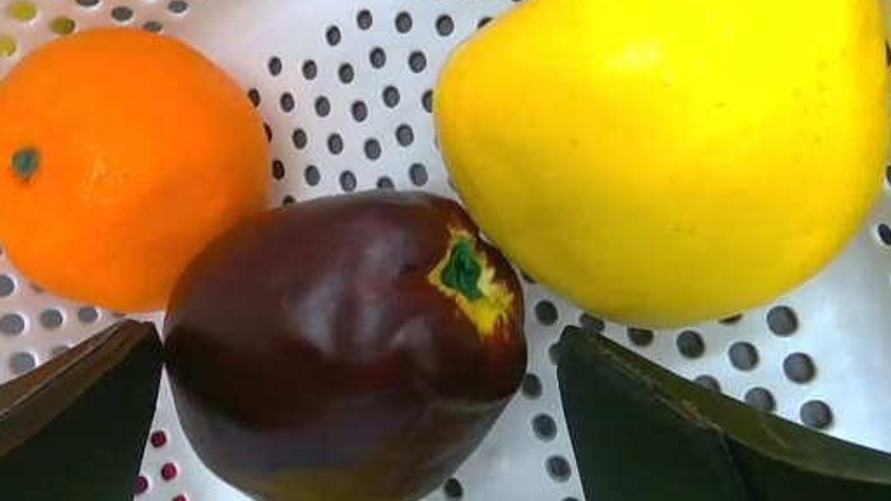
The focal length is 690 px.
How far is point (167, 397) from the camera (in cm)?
22.3
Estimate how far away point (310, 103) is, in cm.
20.4
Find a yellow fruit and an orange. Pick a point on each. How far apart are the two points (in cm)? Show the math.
Yellow fruit: pixel (663, 131), depth ≈ 10.4 cm
Orange: pixel (122, 153), depth ≈ 15.5 cm
Gap in the image plane ≈ 10.1 cm
Depth gap = 15.5 − 10.4 = 5.1 cm
Distance = √(gap in the image plane² + depth gap²) = √(10.1² + 5.1²) = 11.3 cm
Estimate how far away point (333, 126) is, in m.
0.20
